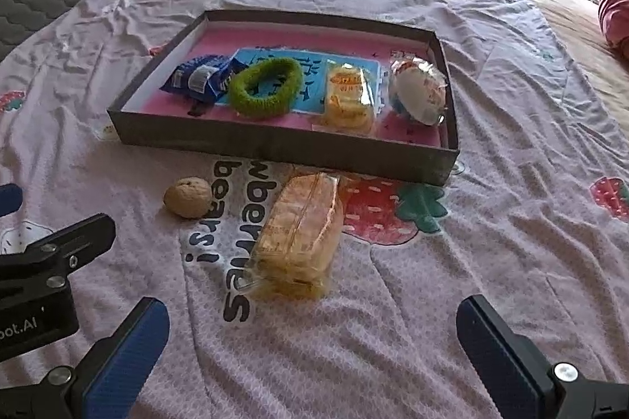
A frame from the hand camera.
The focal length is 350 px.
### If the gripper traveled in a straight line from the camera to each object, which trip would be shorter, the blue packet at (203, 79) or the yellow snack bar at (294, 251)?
the yellow snack bar

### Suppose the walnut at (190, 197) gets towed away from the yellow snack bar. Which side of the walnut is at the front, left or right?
left

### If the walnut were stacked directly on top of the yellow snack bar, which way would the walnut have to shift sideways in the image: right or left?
right

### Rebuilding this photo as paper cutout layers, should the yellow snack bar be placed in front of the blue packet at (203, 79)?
yes

